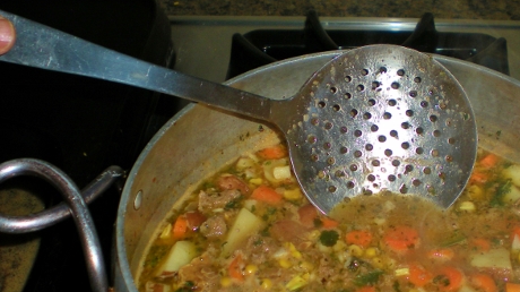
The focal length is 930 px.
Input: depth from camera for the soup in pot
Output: 0.562 metres.
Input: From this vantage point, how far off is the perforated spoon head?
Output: 0.577 metres.
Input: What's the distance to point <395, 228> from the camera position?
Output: 0.591 metres.
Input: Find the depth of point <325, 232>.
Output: 0.592 metres.
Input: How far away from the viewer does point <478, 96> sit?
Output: 0.611 metres.
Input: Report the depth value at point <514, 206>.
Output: 0.613 metres.
